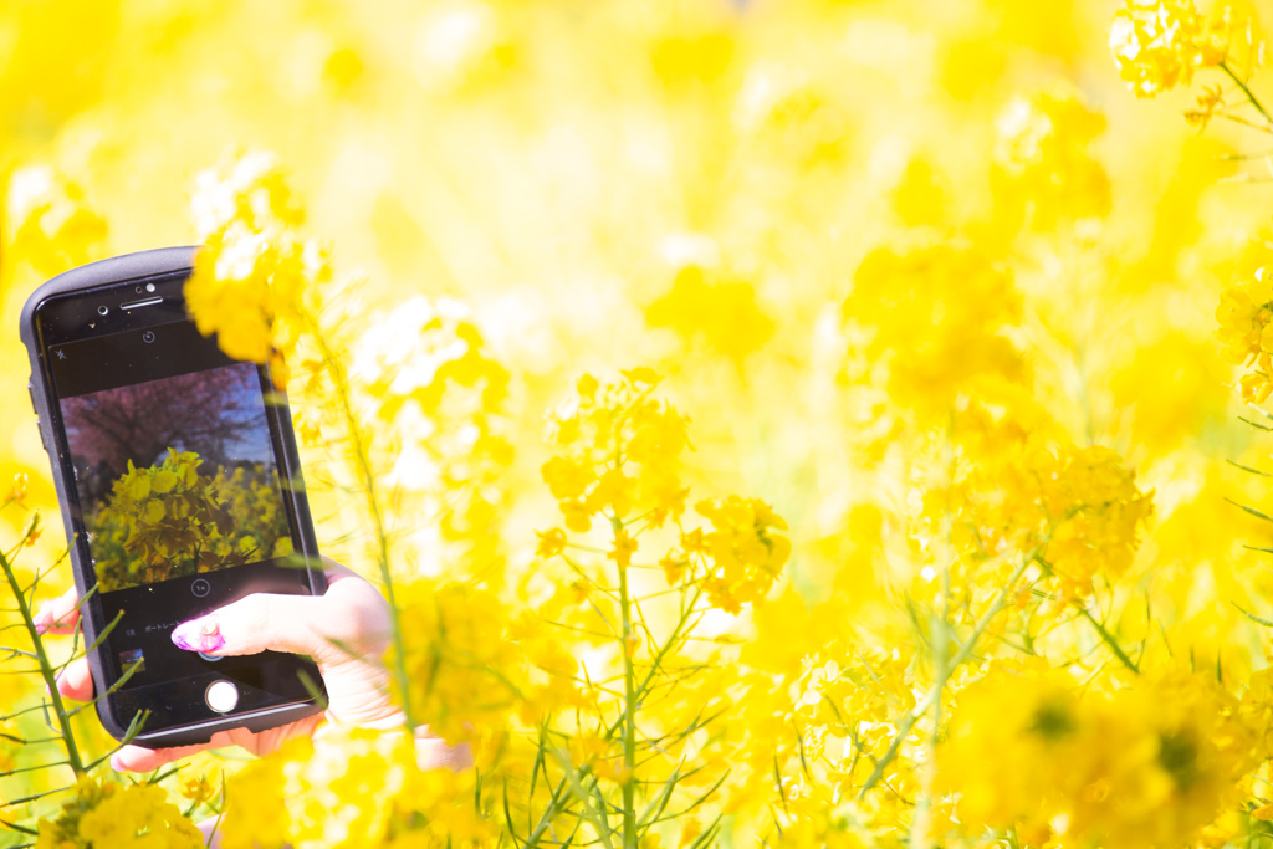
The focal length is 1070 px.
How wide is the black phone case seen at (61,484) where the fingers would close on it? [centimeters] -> The black phone case seen at (61,484): about 7 cm.
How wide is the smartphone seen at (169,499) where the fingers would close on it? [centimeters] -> The smartphone seen at (169,499): about 7 cm.
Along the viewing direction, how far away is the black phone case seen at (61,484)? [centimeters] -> Looks like 31 cm.
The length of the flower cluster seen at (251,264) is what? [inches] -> That's around 2 in.
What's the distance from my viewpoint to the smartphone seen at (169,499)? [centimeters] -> About 32 cm.
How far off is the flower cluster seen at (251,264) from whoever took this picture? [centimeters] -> The depth is 26 cm.
